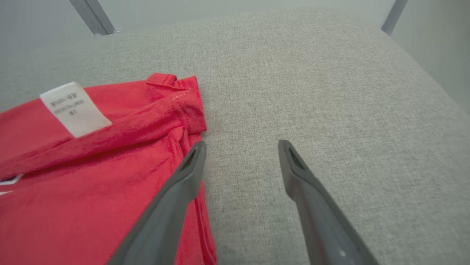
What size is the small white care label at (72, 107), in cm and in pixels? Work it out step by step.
Physical size ≈ 3.2 cm
Edges: (56, 87), (92, 131)
Size in the image = √((92 − 56)² + (131 − 87)²) = 57 px
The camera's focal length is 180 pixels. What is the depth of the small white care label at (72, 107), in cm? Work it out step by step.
Distance = focal length × physical size / size in the image = 180 × 3.2 / 57 = 10.1 cm
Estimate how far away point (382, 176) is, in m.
0.125
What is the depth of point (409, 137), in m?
0.141
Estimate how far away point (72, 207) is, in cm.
11.7
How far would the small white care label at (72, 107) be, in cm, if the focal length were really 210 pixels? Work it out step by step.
Distance = focal length × physical size / size in the image = 210 × 3.2 / 57 = 11.8 cm
